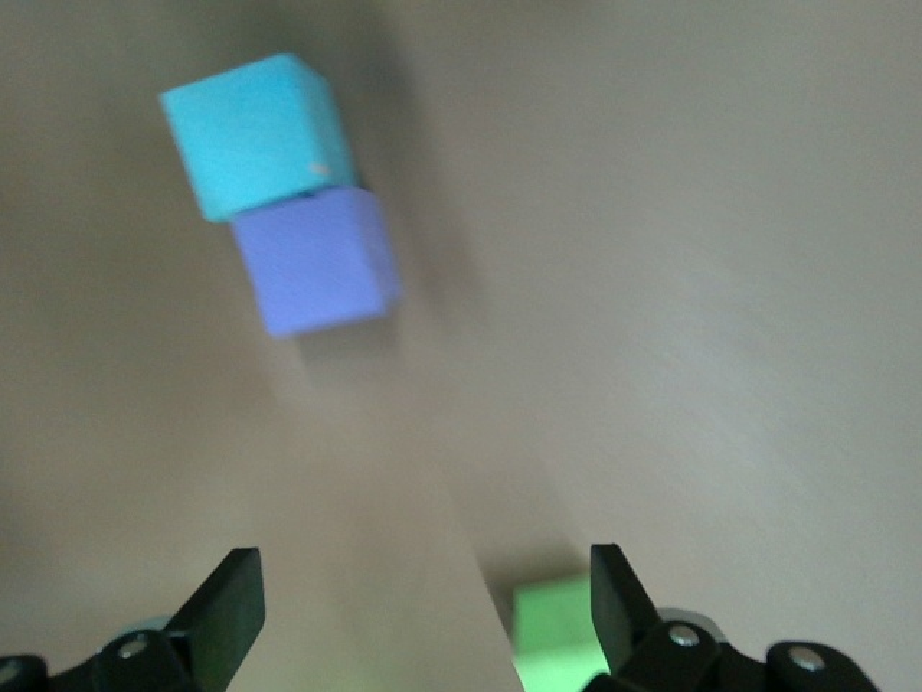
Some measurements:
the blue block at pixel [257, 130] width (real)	8.3 cm.
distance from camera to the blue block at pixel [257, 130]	25.3 cm.
